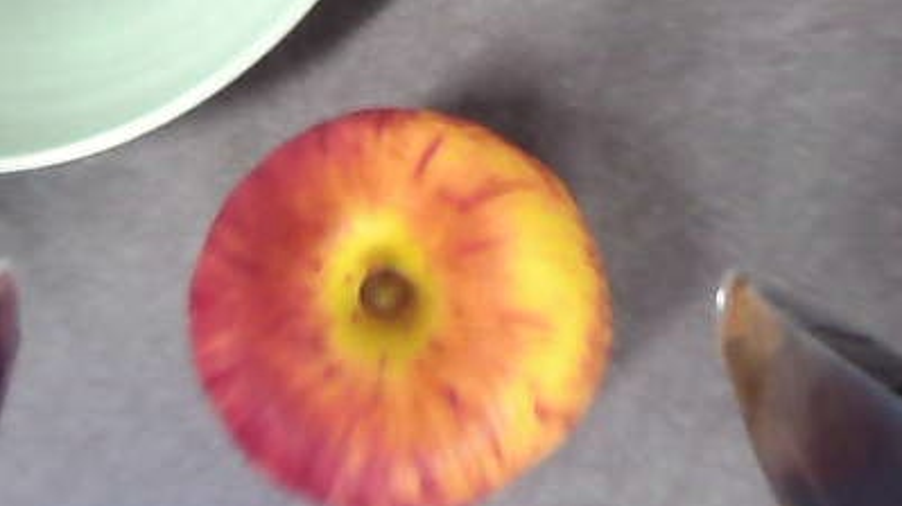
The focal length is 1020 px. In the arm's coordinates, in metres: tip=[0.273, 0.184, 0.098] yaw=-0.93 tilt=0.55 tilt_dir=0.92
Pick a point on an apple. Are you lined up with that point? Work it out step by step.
Apple: pixel (401, 310)
Where the gripper would land: (404, 293)
Error right in the image ≈ 0.000 m
Error up in the image ≈ -0.002 m
Image right, in the arm's axes = (cos(yaw), sin(yaw)) = (cos(-0.93), sin(-0.93)) = (0.598, -0.802)
Image up, in the arm's axes = (-sin(yaw), cos(yaw)) = (0.802, 0.598)
Move = error right × image right + error up × image up = 0.000 × (0.598, -0.802) + (-0.002) × (0.802, 0.598) = (-0.002, -0.001) m
Goal = tip + move = (0.273, 0.184) + (-0.002, -0.001) = (0.271, 0.183) m
Length of the move = √((-0.002)² + (-0.001)²) = 0.002 m
Lined up (within 0.02 m)? 0.002 < 0.02, so yes
